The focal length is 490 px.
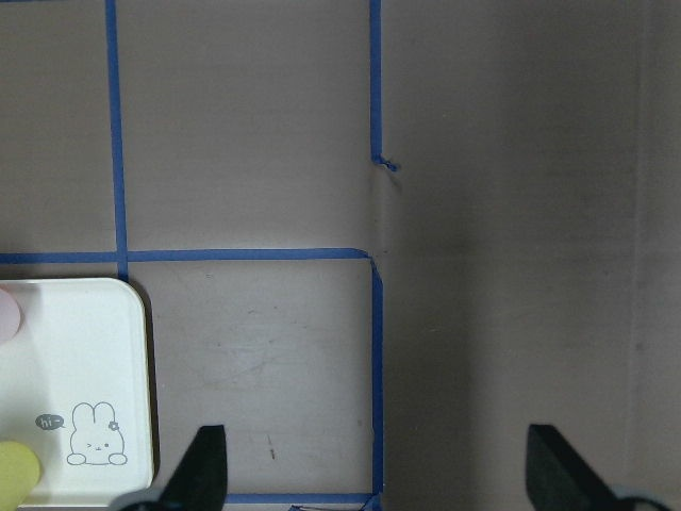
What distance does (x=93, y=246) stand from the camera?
465 mm

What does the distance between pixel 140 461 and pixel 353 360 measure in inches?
9.02

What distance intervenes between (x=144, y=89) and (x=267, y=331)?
250 mm

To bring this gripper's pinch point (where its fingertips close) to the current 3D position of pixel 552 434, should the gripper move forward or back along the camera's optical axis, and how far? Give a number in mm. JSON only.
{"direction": "back", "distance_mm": 24}

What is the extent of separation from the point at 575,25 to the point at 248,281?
376 millimetres

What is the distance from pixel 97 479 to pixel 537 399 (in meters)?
0.433

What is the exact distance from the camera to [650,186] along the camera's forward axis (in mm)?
450

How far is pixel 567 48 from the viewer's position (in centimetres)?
44.1

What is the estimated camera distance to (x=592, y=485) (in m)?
0.112

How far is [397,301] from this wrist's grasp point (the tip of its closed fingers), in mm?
306

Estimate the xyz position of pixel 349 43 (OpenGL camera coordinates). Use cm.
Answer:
(0.6, 19.3, -44.5)

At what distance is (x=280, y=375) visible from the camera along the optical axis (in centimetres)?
47.1

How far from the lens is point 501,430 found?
18.55 inches

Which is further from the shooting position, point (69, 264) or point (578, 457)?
point (69, 264)

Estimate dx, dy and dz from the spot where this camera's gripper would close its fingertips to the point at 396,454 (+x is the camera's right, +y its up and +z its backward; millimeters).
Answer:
(39, -132, -315)

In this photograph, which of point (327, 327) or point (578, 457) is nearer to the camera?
point (578, 457)

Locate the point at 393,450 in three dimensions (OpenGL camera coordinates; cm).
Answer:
(4.8, -18.6, -47.5)

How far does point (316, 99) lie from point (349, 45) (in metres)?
0.056

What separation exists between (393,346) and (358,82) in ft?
0.807

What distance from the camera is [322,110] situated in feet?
1.476

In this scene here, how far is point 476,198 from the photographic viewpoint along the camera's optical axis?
0.454m

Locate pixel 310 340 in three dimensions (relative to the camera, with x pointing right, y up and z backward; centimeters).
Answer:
(-3.1, -7.8, -46.8)

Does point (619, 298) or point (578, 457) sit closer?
point (578, 457)

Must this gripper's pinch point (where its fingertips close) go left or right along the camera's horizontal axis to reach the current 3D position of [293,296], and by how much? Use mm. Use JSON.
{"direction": "left", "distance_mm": 60}

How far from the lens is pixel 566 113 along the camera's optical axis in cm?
44.6
